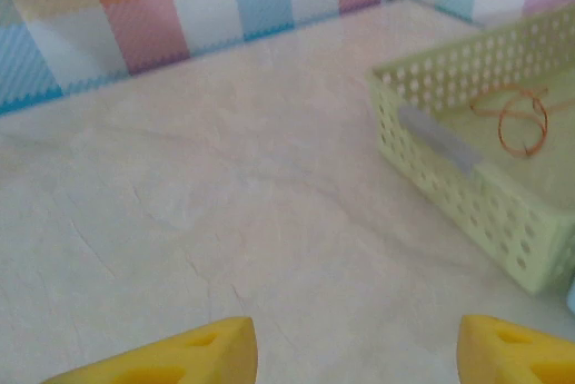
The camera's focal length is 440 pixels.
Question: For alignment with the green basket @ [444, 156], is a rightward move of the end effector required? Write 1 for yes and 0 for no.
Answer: 1

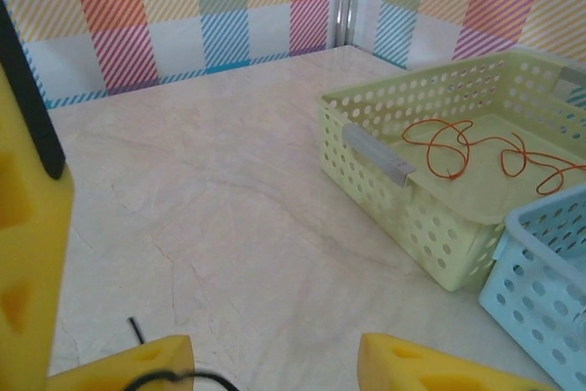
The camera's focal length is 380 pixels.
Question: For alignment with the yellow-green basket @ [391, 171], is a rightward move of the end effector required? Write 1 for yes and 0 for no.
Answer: 1

